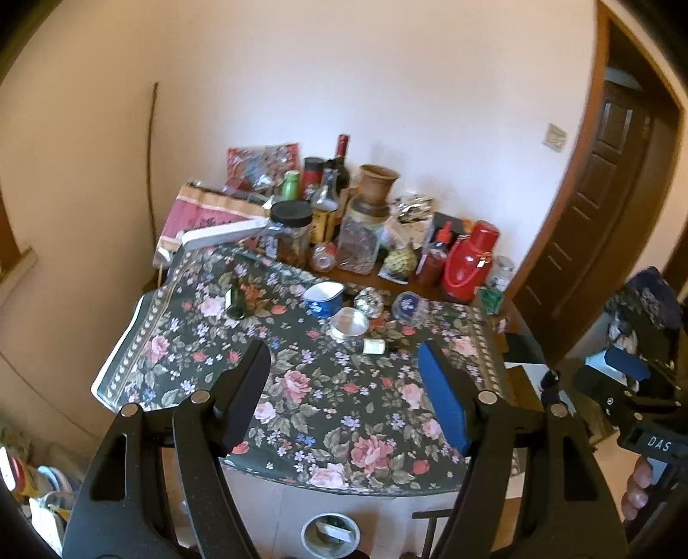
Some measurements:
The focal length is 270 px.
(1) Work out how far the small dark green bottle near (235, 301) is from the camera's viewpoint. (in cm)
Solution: Roughly 45.4 cm.
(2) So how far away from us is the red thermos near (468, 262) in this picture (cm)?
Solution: Roughly 54.7 cm.
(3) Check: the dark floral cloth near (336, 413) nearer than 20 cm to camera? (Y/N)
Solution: N.
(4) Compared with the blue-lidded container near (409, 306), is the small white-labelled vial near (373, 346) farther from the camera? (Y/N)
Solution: N.
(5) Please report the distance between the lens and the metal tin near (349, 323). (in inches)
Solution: Roughly 19.3 in.
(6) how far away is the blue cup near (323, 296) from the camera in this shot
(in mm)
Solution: Roughly 479 mm.
